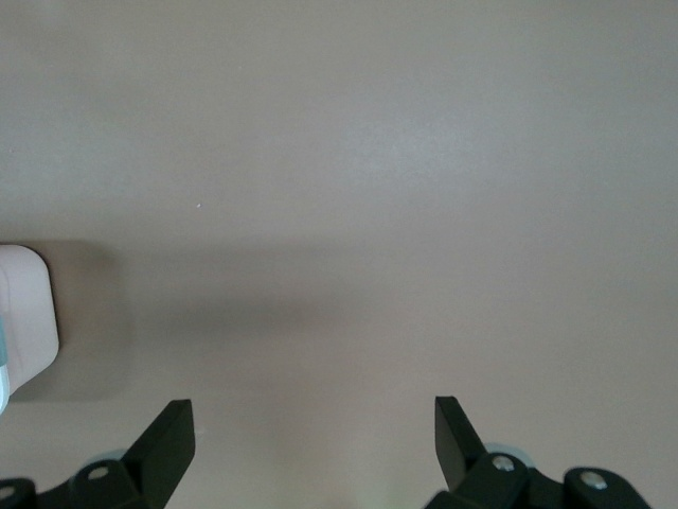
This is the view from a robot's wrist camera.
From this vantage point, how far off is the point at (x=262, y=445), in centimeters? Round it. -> 66cm
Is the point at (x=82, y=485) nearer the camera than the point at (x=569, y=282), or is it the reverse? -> the point at (x=82, y=485)
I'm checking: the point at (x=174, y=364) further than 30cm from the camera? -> yep
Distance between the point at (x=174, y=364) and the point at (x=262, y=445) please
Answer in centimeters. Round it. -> 19cm
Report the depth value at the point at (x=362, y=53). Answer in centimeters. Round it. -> 56cm
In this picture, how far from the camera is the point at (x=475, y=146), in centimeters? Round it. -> 58cm
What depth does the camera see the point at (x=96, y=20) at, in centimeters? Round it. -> 56cm
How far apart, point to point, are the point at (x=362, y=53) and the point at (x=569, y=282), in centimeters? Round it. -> 44cm
